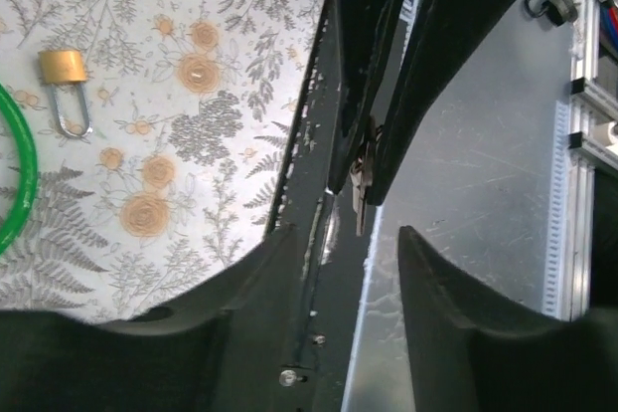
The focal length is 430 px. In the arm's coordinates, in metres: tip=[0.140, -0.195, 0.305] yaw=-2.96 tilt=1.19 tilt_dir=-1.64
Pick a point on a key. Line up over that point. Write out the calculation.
Key: at (359, 194)
Going straight down, the gripper lands at: (182, 262)
Gap right in the picture ≈ -0.005 m (measured in the arm's xy plane; from this camera angle, the point appears right of the landing spot)
Gap up in the picture ≈ 0.009 m
Picture right, in the arm's axes = (cos(yaw), sin(yaw)) = (cos(-2.96), sin(-2.96)) = (-0.984, -0.181)
Picture up, in the arm's axes = (-sin(yaw), cos(yaw)) = (0.181, -0.984)
Move = gap right · picture right + gap up · picture up = -0.005 · (-0.984, -0.181) + 0.009 · (0.181, -0.984) = (0.007, -0.008) m
Goal = tip + move = (0.140, -0.195) + (0.007, -0.008) = (0.147, -0.203) m
Length of the move = √(0.007² + (-0.008)²) = 0.011 m
Lined up to begin with (within 0.02 m)? 0.011 < 0.02, so yes
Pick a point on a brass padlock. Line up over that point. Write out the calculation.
Brass padlock: at (64, 78)
Going straight down, the gripper lands at: (182, 262)
Gap right in the picture ≈ -0.112 m
Gap up in the picture ≈ 0.146 m
Picture right, in the arm's axes = (cos(yaw), sin(yaw)) = (cos(-2.96), sin(-2.96)) = (-0.984, -0.181)
Picture up, in the arm's axes = (-sin(yaw), cos(yaw)) = (0.181, -0.984)
Move = gap right · picture right + gap up · picture up = -0.112 · (-0.984, -0.181) + 0.146 · (0.181, -0.984) = (0.137, -0.123) m
Goal = tip + move = (0.140, -0.195) + (0.137, -0.123) = (0.277, -0.318) m
Length of the move = √(0.137² + (-0.123)²) = 0.184 m
Lined up to begin with (within 0.02 m)? 0.184 ≥ 0.02, so no
